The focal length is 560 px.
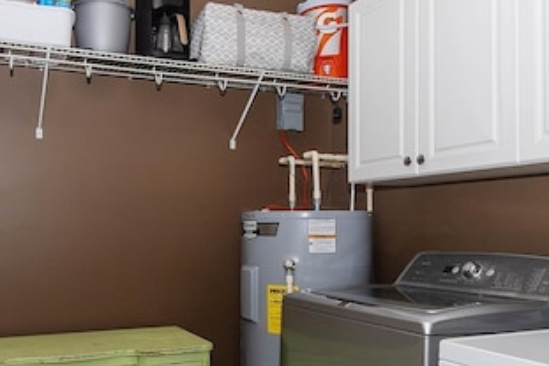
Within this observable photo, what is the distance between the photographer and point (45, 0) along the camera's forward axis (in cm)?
213

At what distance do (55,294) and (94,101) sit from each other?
86cm

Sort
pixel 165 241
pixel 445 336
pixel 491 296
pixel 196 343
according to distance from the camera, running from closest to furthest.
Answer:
pixel 445 336, pixel 491 296, pixel 196 343, pixel 165 241

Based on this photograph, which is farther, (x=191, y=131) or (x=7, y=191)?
(x=191, y=131)

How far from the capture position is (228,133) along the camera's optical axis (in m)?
2.74

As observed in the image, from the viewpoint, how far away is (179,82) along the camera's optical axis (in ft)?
8.61

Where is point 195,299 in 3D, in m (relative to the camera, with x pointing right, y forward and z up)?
(-0.38, 2.58, -0.55)

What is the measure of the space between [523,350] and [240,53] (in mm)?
1647

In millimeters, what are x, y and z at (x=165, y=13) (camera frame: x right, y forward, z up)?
(-459, 2358, 689)

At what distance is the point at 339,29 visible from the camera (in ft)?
8.75

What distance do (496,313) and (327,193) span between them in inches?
58.3

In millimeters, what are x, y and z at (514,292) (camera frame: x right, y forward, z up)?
(684, 1694, -323)

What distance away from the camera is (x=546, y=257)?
178cm

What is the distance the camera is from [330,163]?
2671 millimetres

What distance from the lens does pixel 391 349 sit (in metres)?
1.44

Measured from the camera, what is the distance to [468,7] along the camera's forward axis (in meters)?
1.91

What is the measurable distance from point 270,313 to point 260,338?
0.13 metres

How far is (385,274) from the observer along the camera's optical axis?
2.63m

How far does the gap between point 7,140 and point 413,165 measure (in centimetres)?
160

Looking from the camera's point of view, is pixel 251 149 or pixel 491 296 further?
pixel 251 149

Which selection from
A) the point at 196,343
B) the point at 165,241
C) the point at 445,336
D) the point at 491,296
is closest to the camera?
the point at 445,336

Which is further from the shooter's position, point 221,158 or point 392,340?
point 221,158

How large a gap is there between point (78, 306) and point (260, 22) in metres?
1.46
